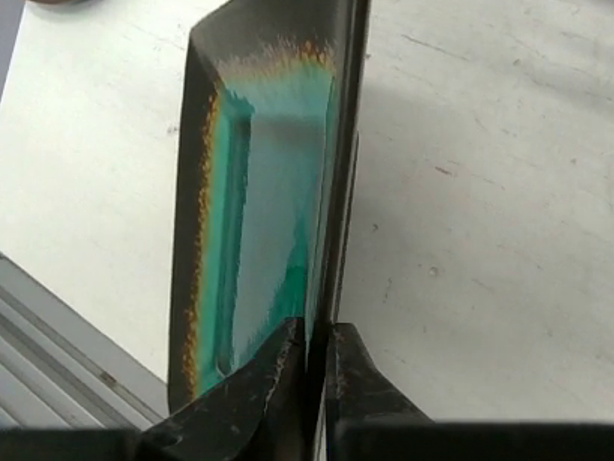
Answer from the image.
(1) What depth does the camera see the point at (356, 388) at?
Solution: Somewhere near 0.095 meters.
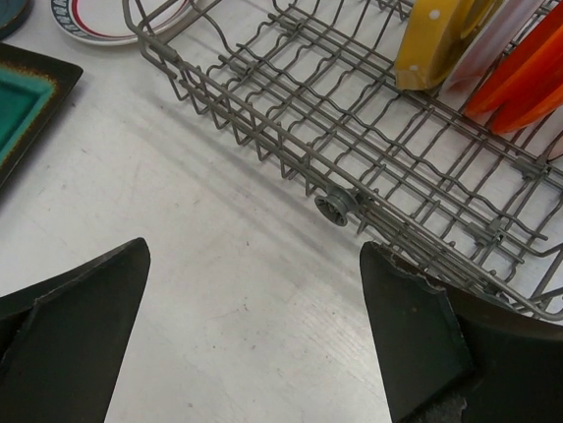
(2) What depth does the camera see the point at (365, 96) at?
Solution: Somewhere near 0.405 meters.
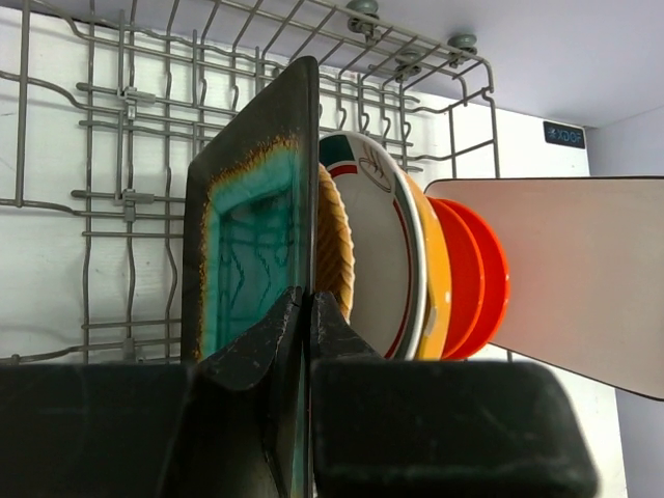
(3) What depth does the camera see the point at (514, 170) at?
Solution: Somewhere near 0.572 meters.
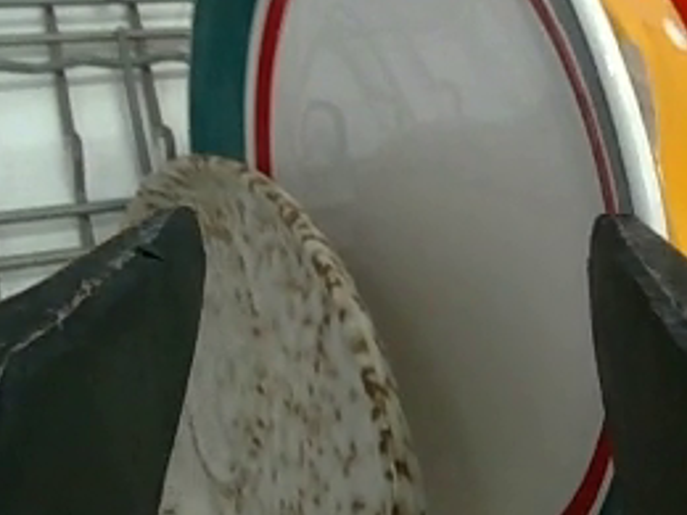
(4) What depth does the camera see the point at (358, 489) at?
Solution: Somewhere near 0.189 meters.
